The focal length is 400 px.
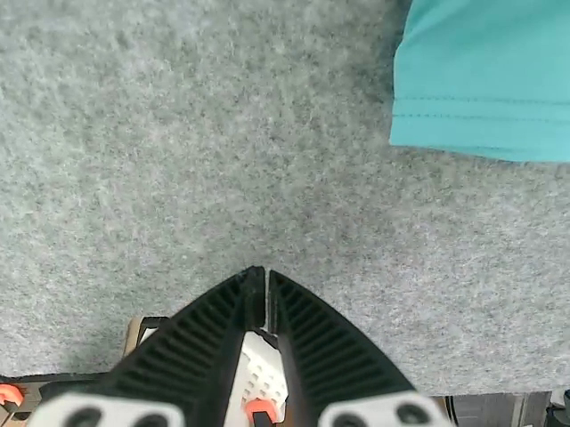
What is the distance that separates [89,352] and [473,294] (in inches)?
9.99

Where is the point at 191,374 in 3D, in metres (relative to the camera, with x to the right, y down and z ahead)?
(-0.022, 0.035, 0.087)

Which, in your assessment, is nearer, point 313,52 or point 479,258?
point 313,52

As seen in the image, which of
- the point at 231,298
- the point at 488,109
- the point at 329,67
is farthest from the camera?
the point at 329,67

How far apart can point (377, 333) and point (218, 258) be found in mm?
107

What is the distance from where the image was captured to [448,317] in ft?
0.776

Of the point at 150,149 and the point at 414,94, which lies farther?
the point at 150,149

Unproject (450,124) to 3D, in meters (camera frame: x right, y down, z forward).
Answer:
(0.057, -0.033, 0.148)

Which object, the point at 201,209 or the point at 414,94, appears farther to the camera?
the point at 201,209

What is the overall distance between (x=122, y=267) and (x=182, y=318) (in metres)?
0.149

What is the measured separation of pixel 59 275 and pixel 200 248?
93 mm

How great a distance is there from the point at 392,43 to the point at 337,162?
56 millimetres

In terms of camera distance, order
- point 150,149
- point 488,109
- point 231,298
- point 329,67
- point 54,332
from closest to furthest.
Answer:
point 231,298 < point 488,109 < point 329,67 < point 150,149 < point 54,332

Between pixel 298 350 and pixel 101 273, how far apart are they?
0.599 ft

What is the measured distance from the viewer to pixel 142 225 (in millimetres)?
217

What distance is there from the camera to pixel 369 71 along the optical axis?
6.57 inches

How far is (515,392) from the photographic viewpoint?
0.882 ft

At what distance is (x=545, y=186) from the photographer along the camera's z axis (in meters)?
0.189

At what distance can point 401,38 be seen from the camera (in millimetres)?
159

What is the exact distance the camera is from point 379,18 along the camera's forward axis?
15.6 centimetres

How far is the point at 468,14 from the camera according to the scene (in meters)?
0.137

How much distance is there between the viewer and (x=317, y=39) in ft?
0.531

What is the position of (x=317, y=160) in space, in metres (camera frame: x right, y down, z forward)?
(0.011, -0.025, 0.190)
